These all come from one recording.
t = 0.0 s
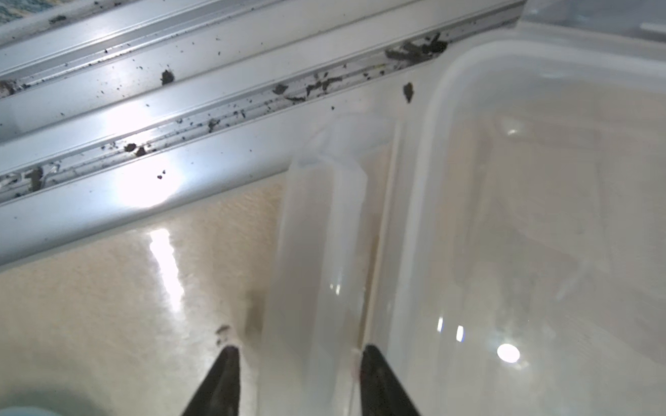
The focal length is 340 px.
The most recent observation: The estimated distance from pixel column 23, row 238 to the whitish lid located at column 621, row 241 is 18.7 cm.
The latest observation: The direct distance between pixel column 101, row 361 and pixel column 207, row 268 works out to 4.4 cm.
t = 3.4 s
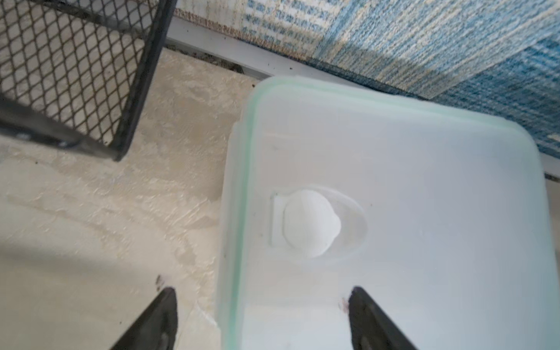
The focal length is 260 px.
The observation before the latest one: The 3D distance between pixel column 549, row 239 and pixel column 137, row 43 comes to 15.2 cm.
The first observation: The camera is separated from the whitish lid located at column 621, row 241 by 11.0 cm.
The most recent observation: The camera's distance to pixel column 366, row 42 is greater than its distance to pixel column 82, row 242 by 4.9 cm.
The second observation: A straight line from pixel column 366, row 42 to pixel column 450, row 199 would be 12.6 cm long.
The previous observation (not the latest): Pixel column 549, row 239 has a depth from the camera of 10.9 cm.
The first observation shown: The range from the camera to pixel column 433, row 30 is 12.1 cm.
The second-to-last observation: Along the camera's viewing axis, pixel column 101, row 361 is 10.5 cm out.
